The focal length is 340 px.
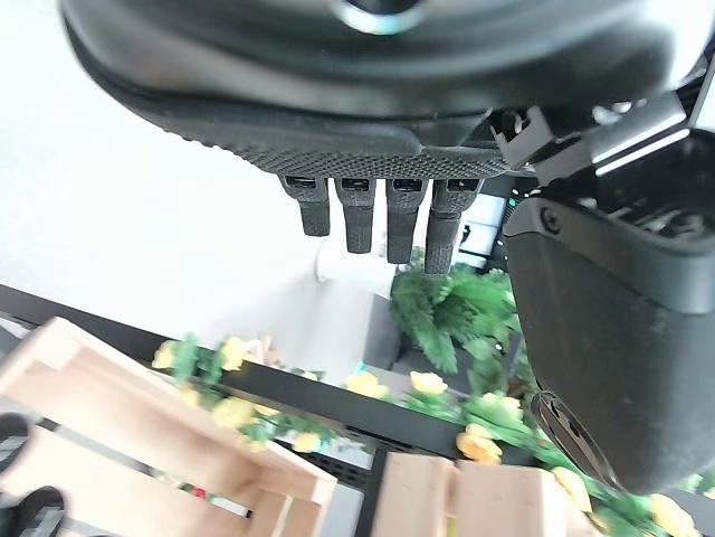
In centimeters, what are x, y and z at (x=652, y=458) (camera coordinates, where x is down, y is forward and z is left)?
(3.7, 6.9, -5.8)

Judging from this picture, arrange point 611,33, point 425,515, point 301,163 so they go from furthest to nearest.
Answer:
point 425,515 → point 301,163 → point 611,33

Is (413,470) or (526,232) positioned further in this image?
(413,470)

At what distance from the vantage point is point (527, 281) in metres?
0.079

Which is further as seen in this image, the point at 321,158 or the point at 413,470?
the point at 413,470

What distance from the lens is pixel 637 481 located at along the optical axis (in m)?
0.075

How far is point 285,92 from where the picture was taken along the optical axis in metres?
0.051

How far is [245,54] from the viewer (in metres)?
0.046

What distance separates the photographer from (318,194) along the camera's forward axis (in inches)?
5.56

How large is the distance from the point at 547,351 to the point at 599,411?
1.6 centimetres

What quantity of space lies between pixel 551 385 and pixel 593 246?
0.042 metres

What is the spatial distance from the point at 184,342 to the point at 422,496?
0.881ft

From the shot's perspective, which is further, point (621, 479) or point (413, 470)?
point (413, 470)

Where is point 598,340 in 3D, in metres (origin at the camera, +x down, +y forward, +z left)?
(0.012, 0.067, -0.045)

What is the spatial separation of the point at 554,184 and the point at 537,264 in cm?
1.7

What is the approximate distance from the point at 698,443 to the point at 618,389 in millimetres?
18

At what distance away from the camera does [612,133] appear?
0.181 feet

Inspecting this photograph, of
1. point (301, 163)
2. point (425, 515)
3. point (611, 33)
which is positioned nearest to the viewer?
point (611, 33)

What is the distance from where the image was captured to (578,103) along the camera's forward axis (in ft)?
0.165

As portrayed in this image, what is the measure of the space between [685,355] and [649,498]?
28.8 cm

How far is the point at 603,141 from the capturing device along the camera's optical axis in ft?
0.184

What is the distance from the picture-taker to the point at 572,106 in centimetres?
5.1

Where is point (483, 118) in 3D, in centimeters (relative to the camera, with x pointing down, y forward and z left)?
(-2.6, 5.4, -1.7)
